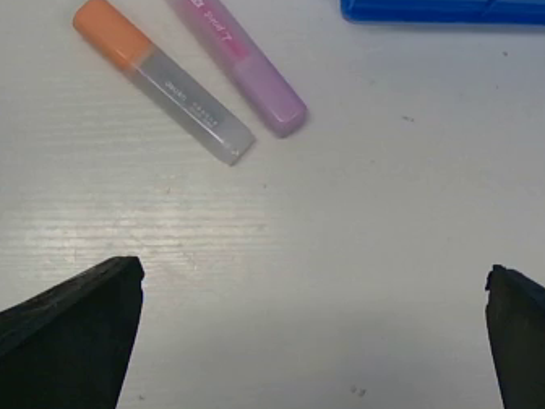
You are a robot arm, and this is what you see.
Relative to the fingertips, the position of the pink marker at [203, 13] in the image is higher.
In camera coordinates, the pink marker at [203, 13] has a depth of 35.5 cm.
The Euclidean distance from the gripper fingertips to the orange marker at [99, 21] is 25.7 cm.
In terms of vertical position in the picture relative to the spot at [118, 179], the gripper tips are further down.
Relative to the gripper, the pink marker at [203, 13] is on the left.
